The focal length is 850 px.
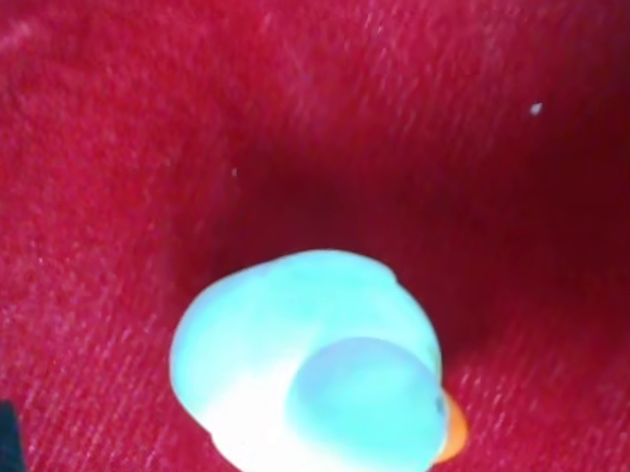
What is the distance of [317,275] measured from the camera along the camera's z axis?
15.6 cm

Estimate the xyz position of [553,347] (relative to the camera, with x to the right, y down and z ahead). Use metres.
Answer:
(0.049, 0.023, 0.177)

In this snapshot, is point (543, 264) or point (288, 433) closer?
point (288, 433)

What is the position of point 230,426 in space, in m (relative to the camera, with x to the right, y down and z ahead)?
(-0.015, 0.035, 0.157)

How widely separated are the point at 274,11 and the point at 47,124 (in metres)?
0.05

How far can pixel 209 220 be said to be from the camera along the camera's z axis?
17.2 cm

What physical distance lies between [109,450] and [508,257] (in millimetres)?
90

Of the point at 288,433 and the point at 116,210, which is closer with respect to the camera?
the point at 288,433

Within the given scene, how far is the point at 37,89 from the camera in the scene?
0.17 m

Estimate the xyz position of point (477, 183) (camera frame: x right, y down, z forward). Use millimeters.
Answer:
(33, -11, 172)

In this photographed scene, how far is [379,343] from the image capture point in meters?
0.15

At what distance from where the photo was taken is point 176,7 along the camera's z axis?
0.547 ft

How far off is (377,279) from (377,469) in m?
0.04

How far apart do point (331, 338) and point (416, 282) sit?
0.105 feet

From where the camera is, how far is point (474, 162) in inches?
6.76

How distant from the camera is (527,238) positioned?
17.4cm

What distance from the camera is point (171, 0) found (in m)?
0.17

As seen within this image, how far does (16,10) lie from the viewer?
0.546 feet

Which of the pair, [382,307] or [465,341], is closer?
[382,307]

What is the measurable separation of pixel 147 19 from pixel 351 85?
4.1cm

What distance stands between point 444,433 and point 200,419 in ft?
0.15
